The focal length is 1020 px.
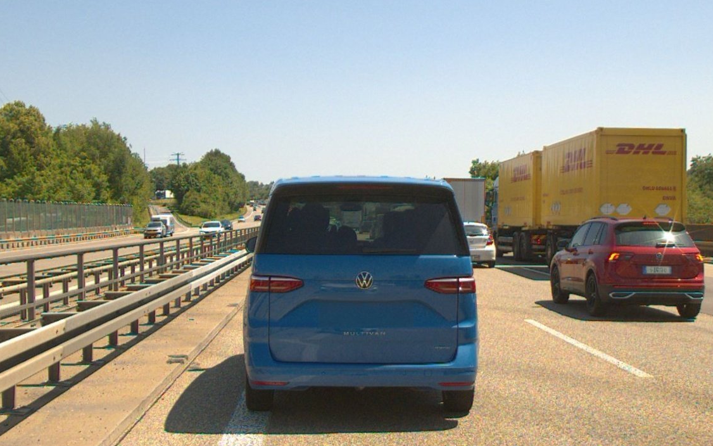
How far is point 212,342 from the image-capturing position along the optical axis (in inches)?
507

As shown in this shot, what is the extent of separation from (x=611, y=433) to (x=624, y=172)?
72.0 ft

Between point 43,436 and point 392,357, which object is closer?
point 43,436

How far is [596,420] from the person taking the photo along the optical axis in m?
8.07

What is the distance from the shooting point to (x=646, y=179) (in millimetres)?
28636

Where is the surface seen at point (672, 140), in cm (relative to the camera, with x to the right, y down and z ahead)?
(887, -220, 2868)

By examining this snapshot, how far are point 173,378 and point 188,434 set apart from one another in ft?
7.94

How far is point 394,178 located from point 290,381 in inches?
66.0

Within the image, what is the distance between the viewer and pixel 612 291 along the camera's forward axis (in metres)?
16.8

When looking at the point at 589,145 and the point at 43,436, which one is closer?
the point at 43,436

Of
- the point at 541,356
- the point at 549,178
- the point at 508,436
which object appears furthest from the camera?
the point at 549,178

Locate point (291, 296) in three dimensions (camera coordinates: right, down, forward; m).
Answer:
(-0.49, 0.52, 7.68)

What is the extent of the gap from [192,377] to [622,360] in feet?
16.0

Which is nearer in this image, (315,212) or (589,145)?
(315,212)

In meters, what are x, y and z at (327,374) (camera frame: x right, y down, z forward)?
(-0.22, 1.08, 7.62)

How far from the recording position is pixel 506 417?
817 cm

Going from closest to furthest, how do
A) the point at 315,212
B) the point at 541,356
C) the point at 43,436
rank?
the point at 43,436 < the point at 315,212 < the point at 541,356

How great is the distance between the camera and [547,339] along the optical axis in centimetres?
1357

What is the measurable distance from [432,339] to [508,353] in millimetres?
4683

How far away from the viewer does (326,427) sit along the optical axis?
25.6 feet

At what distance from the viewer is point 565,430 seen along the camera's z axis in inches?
304

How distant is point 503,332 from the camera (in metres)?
14.4

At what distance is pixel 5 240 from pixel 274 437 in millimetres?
75101
